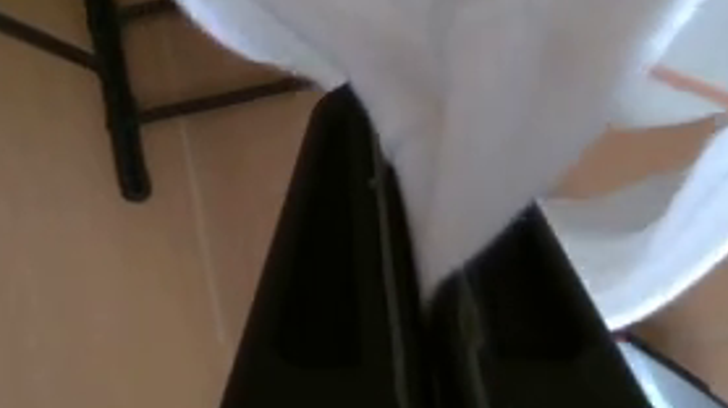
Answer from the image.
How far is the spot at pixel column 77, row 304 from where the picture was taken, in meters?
1.298 meters.

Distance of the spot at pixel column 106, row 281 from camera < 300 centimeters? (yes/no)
Yes.

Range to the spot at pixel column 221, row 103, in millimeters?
1269 millimeters.

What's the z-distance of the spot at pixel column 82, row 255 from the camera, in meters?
1.302 meters.

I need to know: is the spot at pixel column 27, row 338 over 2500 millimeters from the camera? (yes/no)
No.

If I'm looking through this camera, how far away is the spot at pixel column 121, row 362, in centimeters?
128.7 centimeters.

